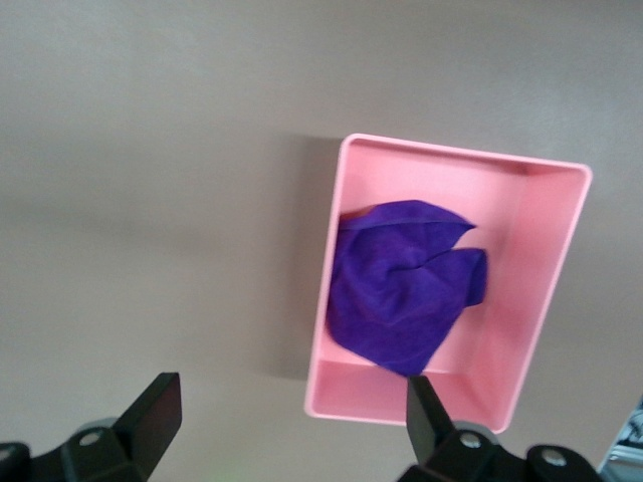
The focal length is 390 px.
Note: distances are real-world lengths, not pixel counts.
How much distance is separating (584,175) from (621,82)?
0.527ft

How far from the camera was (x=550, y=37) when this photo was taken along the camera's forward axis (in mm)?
424

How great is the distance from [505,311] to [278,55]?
0.409 meters

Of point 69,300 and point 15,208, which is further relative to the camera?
point 69,300

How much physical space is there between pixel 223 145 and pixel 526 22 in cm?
36.3

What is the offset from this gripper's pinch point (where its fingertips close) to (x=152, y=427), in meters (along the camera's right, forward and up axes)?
(-0.045, -0.039, 0.000)

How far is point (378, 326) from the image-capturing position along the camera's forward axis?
52.0 centimetres

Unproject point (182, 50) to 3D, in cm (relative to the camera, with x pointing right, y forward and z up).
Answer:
(-15.6, 42.4, 21.1)

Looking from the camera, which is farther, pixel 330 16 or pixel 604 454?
pixel 604 454

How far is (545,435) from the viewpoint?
1.918 ft

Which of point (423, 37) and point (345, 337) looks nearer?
point (423, 37)

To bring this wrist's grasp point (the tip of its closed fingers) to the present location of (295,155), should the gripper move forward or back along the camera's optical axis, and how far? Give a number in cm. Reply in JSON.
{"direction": "forward", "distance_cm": 29.5}

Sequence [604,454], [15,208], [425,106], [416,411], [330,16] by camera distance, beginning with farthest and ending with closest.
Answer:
[604,454] > [15,208] > [425,106] > [330,16] > [416,411]

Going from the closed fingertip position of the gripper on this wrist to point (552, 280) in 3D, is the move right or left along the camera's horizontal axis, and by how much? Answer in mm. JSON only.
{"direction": "right", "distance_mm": 251}

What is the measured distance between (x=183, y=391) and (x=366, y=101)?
0.466 meters

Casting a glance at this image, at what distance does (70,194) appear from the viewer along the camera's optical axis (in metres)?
0.471

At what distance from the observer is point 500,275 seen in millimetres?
504

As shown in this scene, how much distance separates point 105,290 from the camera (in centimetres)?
51.0

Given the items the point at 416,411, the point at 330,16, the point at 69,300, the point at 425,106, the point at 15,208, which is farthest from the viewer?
the point at 69,300

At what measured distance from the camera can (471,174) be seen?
46.8 cm

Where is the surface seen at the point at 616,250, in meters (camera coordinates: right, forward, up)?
(0.378, 0.498, -0.010)

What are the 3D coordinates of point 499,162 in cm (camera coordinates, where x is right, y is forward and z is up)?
(21.1, 46.4, 9.7)

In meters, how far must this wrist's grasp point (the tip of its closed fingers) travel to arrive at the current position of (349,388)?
0.359

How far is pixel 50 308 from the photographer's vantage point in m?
0.517

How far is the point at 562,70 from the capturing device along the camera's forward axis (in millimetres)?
434

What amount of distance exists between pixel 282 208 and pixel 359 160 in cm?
10.9

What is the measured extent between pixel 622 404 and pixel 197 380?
62.2 centimetres
